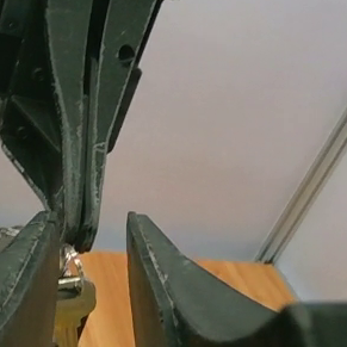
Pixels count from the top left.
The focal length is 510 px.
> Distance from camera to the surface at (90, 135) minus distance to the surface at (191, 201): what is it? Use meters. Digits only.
-0.812
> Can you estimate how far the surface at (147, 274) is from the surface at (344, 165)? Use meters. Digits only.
0.982
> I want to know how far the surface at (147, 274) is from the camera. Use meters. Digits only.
0.099
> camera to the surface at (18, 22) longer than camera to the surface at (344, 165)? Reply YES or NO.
NO
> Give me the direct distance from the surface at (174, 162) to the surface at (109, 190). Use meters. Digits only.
0.129
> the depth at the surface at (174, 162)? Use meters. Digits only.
0.945
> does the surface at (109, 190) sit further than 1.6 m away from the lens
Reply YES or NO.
NO
